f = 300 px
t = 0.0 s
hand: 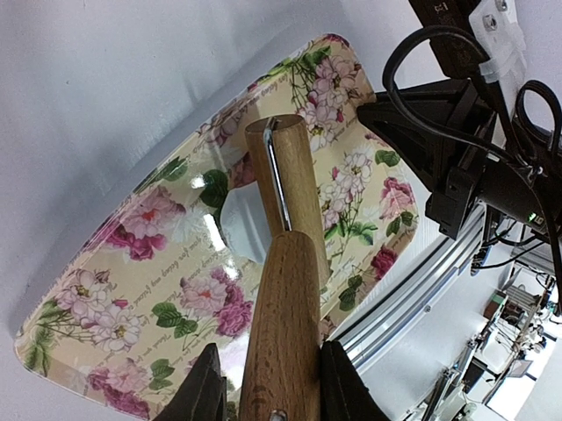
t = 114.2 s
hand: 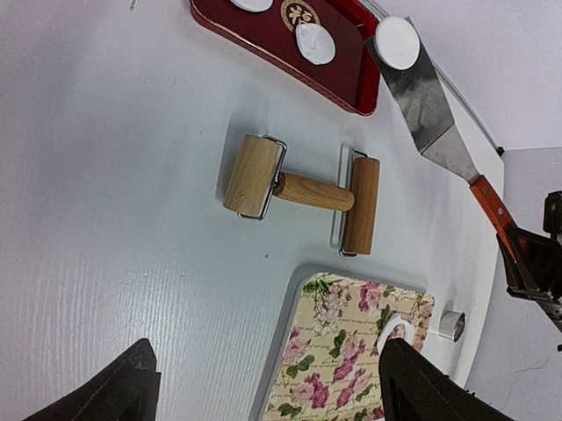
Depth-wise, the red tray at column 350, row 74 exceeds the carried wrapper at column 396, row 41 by 9.6 cm.
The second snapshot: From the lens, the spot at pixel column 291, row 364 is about 28.4 cm away.
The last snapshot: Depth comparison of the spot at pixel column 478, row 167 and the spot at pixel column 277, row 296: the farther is the spot at pixel column 478, row 167.
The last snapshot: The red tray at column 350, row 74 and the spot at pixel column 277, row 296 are 26.8 cm apart.
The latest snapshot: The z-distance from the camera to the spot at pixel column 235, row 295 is 25.5 cm.
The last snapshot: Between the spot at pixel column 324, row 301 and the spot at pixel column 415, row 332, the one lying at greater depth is the spot at pixel column 415, row 332.
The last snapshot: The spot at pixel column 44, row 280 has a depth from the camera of 17.1 cm.
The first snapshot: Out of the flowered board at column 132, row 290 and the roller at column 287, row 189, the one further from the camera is the flowered board.
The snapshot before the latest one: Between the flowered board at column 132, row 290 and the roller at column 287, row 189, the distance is 11.3 cm.
